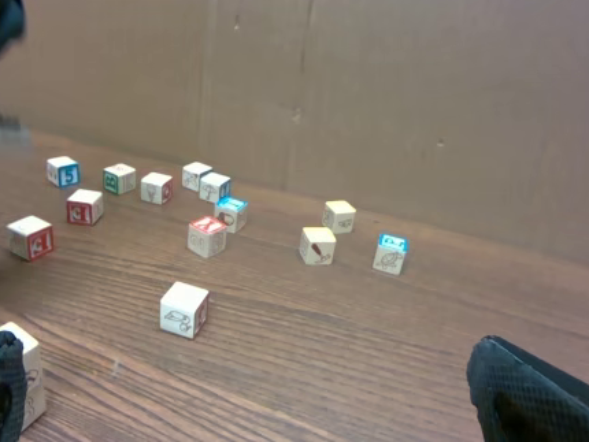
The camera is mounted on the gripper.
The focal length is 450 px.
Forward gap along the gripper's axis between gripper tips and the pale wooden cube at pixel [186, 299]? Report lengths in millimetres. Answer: Roughly 219 millimetres ahead of the tips.
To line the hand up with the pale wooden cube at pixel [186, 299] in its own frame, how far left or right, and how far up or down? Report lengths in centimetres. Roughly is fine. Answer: You'd move 6 centimetres to the left and 15 centimetres down.
